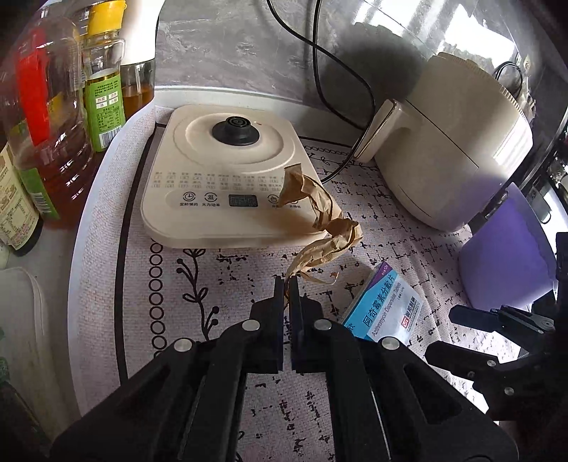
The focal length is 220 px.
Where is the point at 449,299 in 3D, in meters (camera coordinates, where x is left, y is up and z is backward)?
(-0.230, -0.099, -0.225)

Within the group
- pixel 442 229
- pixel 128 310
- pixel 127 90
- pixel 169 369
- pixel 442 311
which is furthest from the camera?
pixel 442 229

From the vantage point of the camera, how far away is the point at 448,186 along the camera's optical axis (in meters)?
0.233

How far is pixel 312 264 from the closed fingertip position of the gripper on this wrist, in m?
0.023

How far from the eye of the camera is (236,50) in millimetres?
222

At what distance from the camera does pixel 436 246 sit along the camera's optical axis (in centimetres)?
28.3

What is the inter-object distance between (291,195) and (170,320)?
0.130 m

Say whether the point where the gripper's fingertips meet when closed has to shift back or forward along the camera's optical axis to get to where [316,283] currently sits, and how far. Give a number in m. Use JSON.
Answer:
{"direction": "forward", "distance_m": 0.053}

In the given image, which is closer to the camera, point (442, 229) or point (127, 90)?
point (127, 90)

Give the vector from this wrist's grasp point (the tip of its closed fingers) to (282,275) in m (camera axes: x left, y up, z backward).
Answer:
(0.001, -0.005, -0.049)

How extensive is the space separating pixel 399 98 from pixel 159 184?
0.432m

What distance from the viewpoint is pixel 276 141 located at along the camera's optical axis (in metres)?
0.251

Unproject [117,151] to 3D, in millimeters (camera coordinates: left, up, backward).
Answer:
(164, 75, -160)

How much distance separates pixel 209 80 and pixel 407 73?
13.65 inches

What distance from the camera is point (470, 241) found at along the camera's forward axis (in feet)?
0.863

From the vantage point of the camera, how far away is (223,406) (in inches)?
1.65

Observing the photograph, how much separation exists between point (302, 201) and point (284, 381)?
0.496ft

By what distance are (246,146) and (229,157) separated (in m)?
0.030

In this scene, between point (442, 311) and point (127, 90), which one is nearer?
point (127, 90)

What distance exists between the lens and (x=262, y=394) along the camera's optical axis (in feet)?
0.382

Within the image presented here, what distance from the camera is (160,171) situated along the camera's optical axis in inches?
6.61

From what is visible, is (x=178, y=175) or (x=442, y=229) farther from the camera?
(x=442, y=229)

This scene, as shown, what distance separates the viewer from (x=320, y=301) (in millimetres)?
174

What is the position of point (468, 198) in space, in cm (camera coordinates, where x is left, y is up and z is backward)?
(-27.3, 4.4, -23.4)

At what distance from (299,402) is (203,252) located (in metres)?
0.138

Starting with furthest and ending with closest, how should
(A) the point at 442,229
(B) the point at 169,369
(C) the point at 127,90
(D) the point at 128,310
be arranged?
(A) the point at 442,229, (C) the point at 127,90, (D) the point at 128,310, (B) the point at 169,369

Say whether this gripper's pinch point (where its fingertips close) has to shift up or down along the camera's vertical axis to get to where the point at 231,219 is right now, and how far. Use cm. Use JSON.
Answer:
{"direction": "up", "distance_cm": 4.1}
